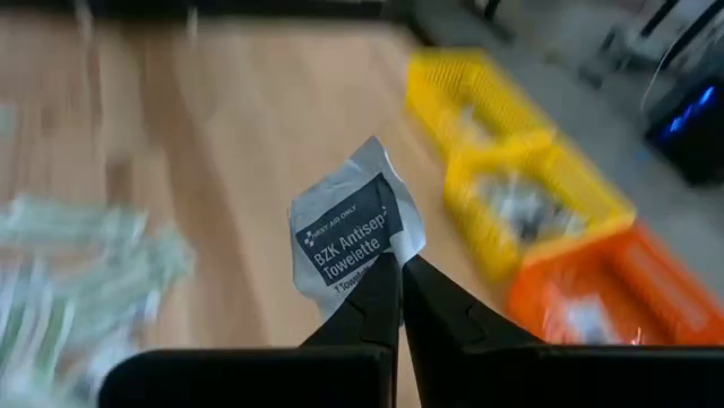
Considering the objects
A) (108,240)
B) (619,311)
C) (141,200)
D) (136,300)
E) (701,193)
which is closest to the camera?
(136,300)

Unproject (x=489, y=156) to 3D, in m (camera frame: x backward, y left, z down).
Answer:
(-0.351, -0.116, -0.045)

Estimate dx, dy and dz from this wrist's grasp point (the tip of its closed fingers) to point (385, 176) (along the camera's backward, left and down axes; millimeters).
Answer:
(-3, 5, -27)

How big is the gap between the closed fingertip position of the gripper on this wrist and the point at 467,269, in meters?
0.232

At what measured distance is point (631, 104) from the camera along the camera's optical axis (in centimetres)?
266.9

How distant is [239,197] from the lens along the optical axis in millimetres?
312

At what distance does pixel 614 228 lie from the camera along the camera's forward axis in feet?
1.039

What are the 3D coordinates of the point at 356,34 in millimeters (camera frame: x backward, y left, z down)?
(-542, 17, -251)

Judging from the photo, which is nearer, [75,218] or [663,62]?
[75,218]

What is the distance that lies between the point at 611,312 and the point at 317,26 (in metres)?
0.499

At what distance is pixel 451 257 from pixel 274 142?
0.203 meters

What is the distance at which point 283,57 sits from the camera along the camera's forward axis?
1.499ft

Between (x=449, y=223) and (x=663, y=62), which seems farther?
(x=663, y=62)

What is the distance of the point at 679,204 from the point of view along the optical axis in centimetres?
201.3

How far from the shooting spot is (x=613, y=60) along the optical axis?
3.122m

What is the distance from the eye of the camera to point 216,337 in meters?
0.238

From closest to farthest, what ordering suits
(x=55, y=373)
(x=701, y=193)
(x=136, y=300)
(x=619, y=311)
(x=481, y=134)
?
(x=55, y=373) < (x=136, y=300) < (x=619, y=311) < (x=481, y=134) < (x=701, y=193)

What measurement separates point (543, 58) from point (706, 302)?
9.851ft

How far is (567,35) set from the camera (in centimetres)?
321.5

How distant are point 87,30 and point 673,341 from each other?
648mm

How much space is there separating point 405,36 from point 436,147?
0.855ft

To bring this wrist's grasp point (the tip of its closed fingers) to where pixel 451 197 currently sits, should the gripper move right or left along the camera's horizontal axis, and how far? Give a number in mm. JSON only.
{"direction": "right", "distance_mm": 67}

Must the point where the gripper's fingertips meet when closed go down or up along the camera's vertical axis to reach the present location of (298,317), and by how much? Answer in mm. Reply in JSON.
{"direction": "down", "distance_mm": 62}

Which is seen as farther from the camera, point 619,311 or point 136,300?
point 619,311

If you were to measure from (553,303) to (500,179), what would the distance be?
0.459ft

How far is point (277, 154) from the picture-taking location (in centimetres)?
35.3

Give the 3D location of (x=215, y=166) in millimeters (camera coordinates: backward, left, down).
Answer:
(-326, 136, -34)
